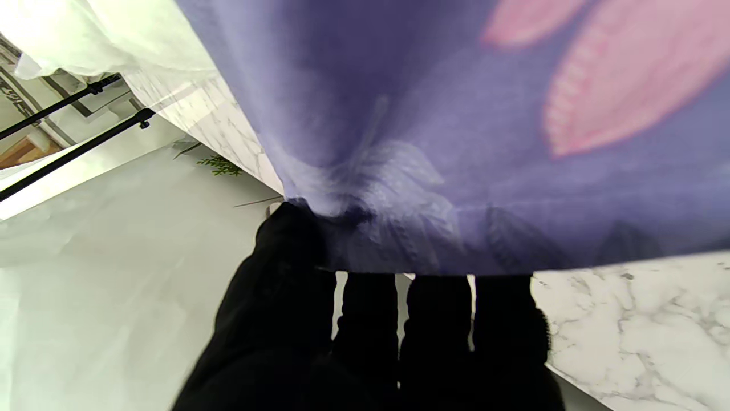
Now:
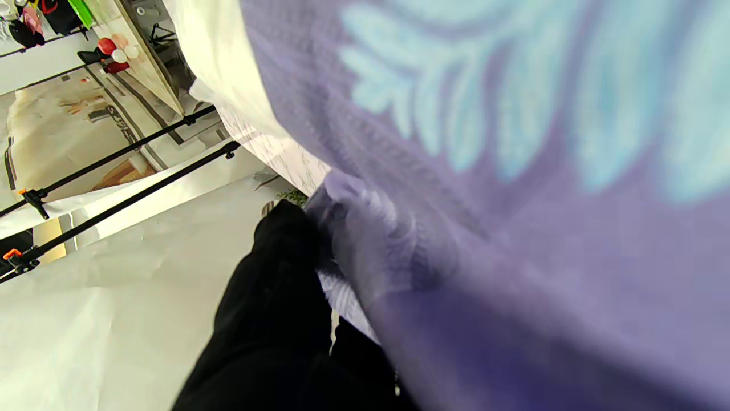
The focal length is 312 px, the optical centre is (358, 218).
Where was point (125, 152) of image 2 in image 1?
[20, 127]
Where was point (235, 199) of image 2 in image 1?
[152, 169]
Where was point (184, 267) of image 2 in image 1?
[97, 240]
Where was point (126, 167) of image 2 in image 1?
[25, 145]
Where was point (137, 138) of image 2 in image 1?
[34, 111]
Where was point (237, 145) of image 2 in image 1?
[151, 113]
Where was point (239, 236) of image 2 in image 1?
[157, 205]
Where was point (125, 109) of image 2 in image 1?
[16, 79]
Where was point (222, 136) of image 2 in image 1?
[137, 106]
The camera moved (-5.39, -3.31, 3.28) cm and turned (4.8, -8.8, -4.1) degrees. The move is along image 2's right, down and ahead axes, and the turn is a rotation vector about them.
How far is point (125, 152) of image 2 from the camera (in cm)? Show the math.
Match in image 1: (20, 127)
Lens distortion: too large to triangulate
Depth: about 117.3 cm
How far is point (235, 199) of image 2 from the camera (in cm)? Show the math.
Match in image 1: (152, 169)
Lens distortion: small
With the camera's turn undone = (152, 169) rotated by (-4.8, 8.8, 4.1) degrees = (219, 187)
Shift in x = 219 - 235 = -16 px
Pixels from centre = 219 - 358 = -139 px
Depth = (focal length * move right - pixels from centre * move ahead) / shift = (312 * (-5.39) - (-139) * 3.28) / (-16) = (-1681.68 - (-455.92)) / (-16) = -1225.76 / (-16) = 76.6 cm
